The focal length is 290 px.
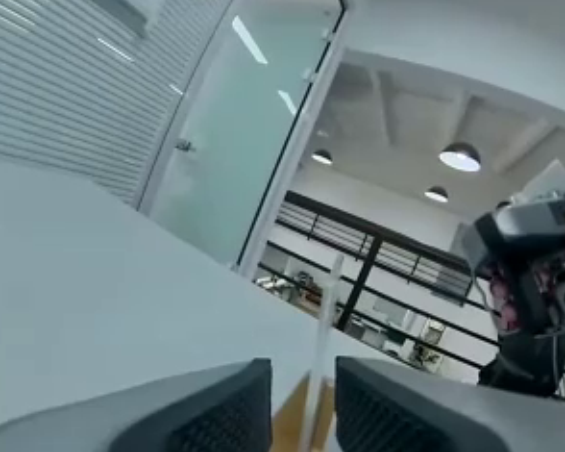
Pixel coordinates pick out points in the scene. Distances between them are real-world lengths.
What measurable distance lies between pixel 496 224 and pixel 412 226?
19.022 feet

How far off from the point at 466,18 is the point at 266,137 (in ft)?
5.669

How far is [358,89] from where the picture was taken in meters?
4.595

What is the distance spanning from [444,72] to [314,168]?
4439mm

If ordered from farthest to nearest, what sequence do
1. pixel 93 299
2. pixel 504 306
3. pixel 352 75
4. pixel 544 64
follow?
pixel 352 75, pixel 544 64, pixel 93 299, pixel 504 306

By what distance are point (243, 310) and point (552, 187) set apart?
391 mm

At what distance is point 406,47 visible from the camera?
5.649 ft

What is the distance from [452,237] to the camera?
520.4 cm

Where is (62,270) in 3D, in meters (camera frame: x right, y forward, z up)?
(-0.249, 0.289, -0.051)

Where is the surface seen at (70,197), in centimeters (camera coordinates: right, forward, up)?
(-44.3, 53.9, 5.7)

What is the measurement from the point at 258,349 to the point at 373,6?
2486 millimetres

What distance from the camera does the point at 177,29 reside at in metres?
0.843

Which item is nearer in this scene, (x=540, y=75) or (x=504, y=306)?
(x=504, y=306)

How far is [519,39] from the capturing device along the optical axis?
142.5 centimetres

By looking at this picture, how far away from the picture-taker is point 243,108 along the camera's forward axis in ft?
6.349

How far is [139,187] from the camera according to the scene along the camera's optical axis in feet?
3.263

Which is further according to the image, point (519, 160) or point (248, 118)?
point (519, 160)

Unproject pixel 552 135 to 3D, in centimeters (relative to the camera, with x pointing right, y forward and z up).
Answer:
(414.1, 326.9, 139.3)

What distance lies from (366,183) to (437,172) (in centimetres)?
147.1

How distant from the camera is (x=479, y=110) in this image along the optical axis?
3.754 metres

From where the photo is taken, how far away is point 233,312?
0.372m

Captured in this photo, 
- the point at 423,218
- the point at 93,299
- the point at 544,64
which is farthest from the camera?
the point at 423,218

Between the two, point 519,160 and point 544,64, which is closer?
point 544,64
